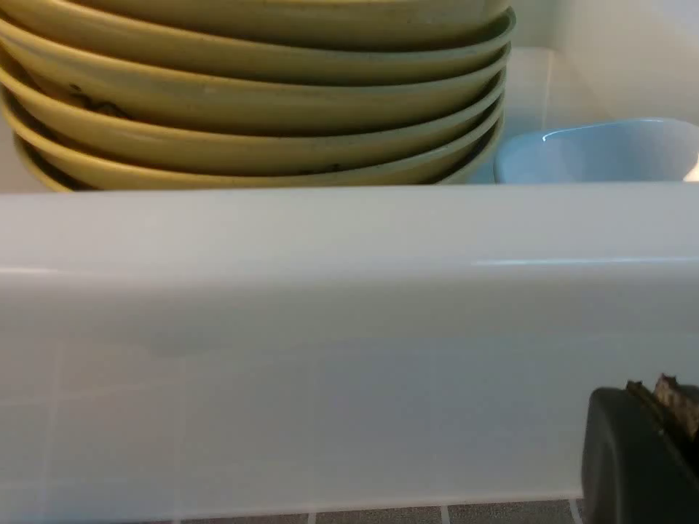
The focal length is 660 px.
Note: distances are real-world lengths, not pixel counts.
- Please estimate how far the spot at pixel (601,263) lies from the spot at pixel (338,183).
- 11.9 cm.
- Which one is more in the foreground, the spot at pixel (449,383) or the spot at pixel (338,183)?
- The spot at pixel (449,383).
- Can you tell if the spot at pixel (601,263) is more than 6 cm away from the camera? Answer yes or no.
- Yes.
- How far does the spot at pixel (230,46) lie from the point of view of this shot?
- 18.9 cm.
- Next, the distance between the spot at pixel (60,110) and the spot at pixel (230,46).
- 6.6 cm.
- What is the depth value of the spot at pixel (60,110)?
- 21.8 cm.
- What is the distance between the camera and the spot at pixel (555,124)?
- 47.2 cm.
- Compute the depth of the spot at pixel (60,140) in camera coordinates.
- 23.3 cm.
